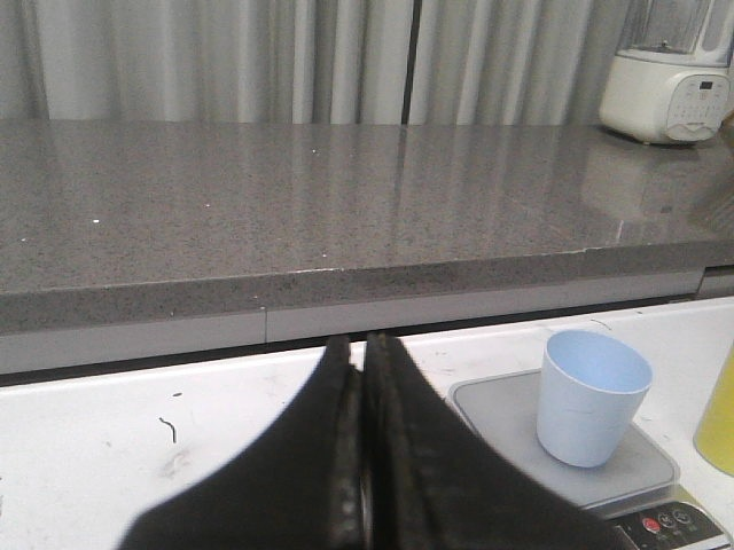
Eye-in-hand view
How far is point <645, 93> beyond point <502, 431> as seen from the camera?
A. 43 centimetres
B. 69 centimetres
B.
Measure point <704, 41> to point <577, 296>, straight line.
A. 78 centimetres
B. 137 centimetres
A.
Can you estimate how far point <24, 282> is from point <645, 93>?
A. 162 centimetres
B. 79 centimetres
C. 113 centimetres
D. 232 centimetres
C.
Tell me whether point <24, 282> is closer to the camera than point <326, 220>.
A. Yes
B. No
A.
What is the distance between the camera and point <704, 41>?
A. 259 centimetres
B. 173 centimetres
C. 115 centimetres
C.
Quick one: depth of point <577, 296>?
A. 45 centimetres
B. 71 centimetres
B.
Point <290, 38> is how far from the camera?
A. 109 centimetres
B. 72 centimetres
A.
